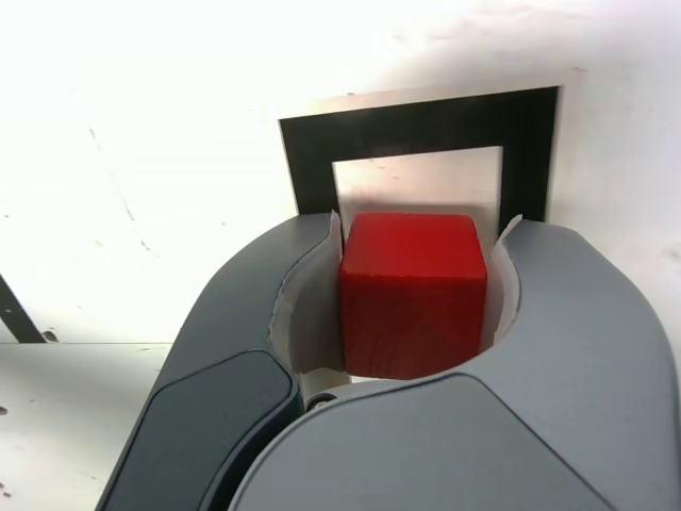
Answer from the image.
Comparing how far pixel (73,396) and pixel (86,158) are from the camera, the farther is pixel (73,396).
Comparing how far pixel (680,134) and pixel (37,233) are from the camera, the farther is pixel (37,233).
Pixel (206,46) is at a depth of 14.6 cm.
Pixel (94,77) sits 15.7 cm from the camera.
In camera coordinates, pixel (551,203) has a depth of 15.7 cm.
